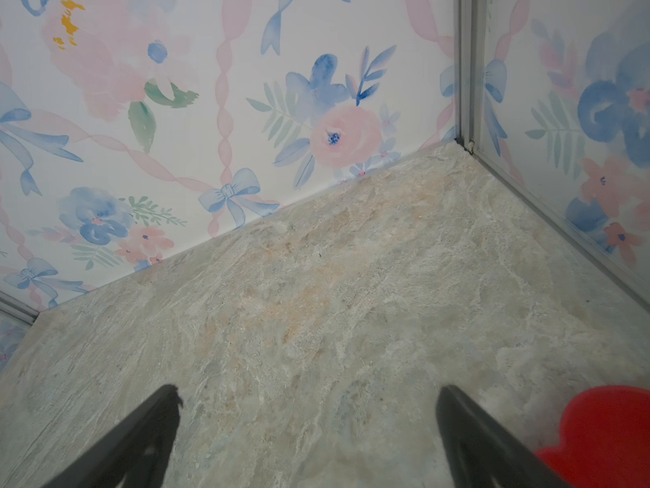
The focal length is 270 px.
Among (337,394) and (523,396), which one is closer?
(523,396)

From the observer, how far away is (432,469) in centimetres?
26.0

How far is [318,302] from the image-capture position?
422 mm

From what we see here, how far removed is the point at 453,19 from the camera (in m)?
0.450

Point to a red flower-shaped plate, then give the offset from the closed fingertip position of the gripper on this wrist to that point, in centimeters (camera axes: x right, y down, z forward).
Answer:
(636, 430), offset (24.5, 8.4, 13.0)

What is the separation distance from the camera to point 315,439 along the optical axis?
306 mm

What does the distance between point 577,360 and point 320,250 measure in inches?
13.60

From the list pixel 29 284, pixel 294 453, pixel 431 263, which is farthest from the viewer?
pixel 29 284

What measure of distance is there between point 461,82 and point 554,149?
0.203m

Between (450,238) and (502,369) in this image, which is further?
(450,238)

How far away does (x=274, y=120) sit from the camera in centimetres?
51.7

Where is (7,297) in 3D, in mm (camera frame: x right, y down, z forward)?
(-845, 133, 680)

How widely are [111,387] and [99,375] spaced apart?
0.174ft

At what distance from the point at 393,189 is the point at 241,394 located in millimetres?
412

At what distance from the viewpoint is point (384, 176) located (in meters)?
0.565

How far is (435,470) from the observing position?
25.8 cm

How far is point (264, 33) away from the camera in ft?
1.418

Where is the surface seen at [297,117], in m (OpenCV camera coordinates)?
(-0.055, -0.225, 0.520)
